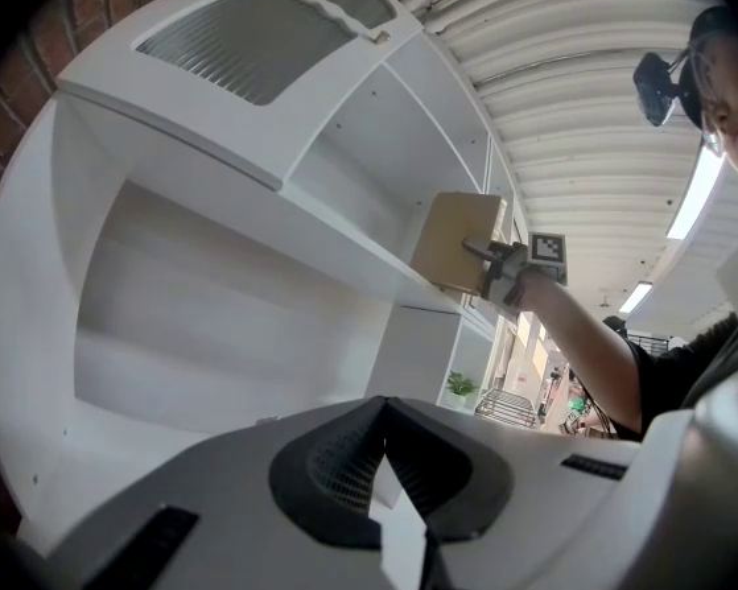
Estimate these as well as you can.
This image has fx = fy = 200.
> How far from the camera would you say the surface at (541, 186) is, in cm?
142 centimeters
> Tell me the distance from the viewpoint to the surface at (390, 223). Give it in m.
0.58 meters
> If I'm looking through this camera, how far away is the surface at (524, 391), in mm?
2157 millimeters
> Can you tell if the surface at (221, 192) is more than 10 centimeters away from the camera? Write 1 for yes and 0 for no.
1
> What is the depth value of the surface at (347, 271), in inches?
16 inches
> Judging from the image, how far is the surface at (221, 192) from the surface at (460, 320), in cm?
47 centimeters
